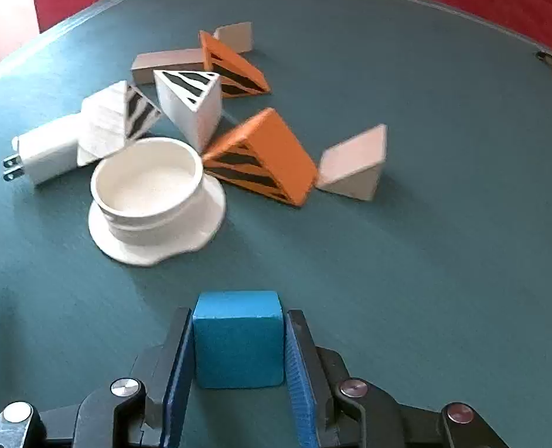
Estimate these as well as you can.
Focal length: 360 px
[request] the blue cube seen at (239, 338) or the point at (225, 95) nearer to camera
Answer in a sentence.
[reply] Between the blue cube seen at (239, 338) and the point at (225, 95), the one that comes first in depth is the blue cube seen at (239, 338).
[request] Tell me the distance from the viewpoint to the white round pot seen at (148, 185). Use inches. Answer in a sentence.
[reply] The camera sees the white round pot seen at (148, 185) at a depth of 6.1 inches.
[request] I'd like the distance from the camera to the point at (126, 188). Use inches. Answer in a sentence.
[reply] From the lens, the point at (126, 188) is about 6.0 inches away.
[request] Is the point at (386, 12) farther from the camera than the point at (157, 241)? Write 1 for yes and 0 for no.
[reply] 1
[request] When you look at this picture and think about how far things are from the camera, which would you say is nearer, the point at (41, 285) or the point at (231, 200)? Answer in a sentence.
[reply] Of the point at (41, 285) and the point at (231, 200), the lower depth value goes to the point at (41, 285).
